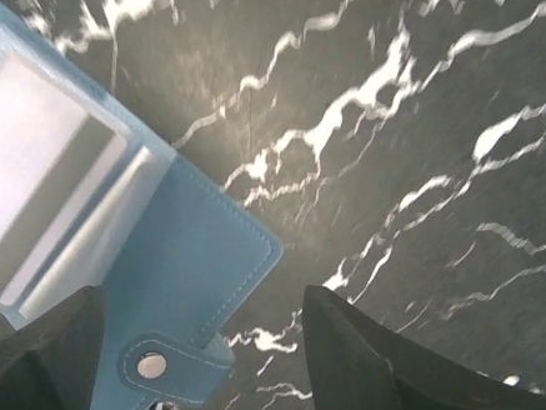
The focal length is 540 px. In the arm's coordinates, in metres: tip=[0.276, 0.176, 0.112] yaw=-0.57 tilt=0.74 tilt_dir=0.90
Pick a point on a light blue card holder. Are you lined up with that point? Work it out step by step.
Light blue card holder: at (19, 186)
Going straight down, the gripper lands at: (175, 260)
Offset right in the picture ≈ -0.060 m
Offset up in the picture ≈ 0.025 m
Picture right, in the arm's axes = (cos(yaw), sin(yaw)) = (cos(-0.57), sin(-0.57)) = (0.842, -0.540)
Picture up, in the arm's axes = (-sin(yaw), cos(yaw)) = (0.540, 0.842)
Move = offset right × picture right + offset up × picture up = -0.060 × (0.842, -0.540) + 0.025 × (0.540, 0.842) = (-0.037, 0.053) m
Target = tip + move = (0.276, 0.176) + (-0.037, 0.053) = (0.239, 0.229) m
Length of the move = √((-0.037)² + 0.053²) = 0.065 m
Lined up (within 0.02 m)? 0.065 ≥ 0.02, so no
